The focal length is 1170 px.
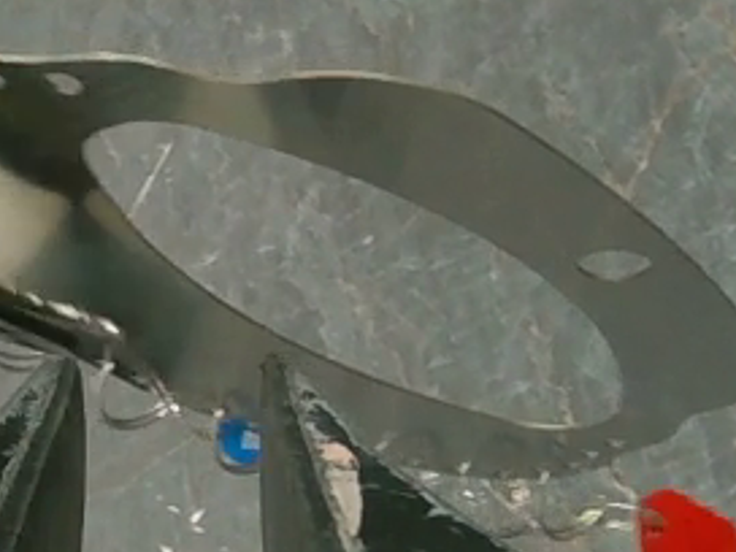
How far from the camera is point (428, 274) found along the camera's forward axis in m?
0.543

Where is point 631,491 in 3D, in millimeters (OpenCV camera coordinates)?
(93, 78, 446)

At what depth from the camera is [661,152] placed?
494 mm

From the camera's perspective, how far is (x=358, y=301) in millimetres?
563

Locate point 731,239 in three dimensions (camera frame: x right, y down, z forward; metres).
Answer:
(0.133, -0.014, 0.462)

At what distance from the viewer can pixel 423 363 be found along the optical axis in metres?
0.526

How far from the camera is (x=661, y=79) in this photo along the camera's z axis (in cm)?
50.8

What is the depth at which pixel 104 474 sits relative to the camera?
62.4cm

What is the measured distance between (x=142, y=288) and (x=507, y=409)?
349mm

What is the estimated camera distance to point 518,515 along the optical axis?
47.2cm

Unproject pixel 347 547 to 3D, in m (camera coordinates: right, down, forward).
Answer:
(-0.002, 0.021, 0.090)

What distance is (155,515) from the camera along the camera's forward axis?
1.934 ft

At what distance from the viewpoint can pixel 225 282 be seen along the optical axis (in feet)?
2.046

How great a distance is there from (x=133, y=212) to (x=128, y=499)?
0.591 feet
